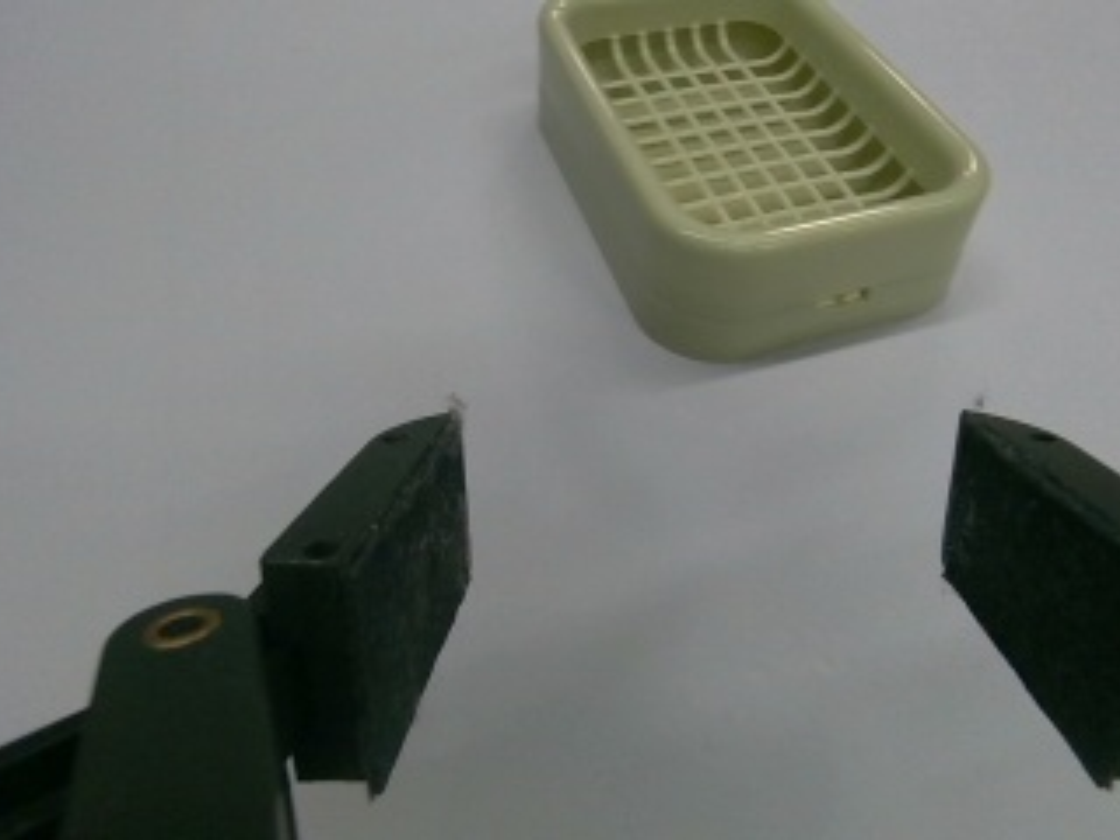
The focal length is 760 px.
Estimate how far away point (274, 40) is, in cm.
25.8
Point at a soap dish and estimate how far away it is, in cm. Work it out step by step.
Location: (775, 180)
Opposite edges: (568, 180), (985, 180)
Span in pixels = 985 - 568 = 417 px
True span: about 10.1 cm
Distance from the camera = focal length * true span / span in pixels = 760 * 10.1 / 417 = 18.4 cm
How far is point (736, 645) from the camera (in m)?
0.14
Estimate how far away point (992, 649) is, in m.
0.14
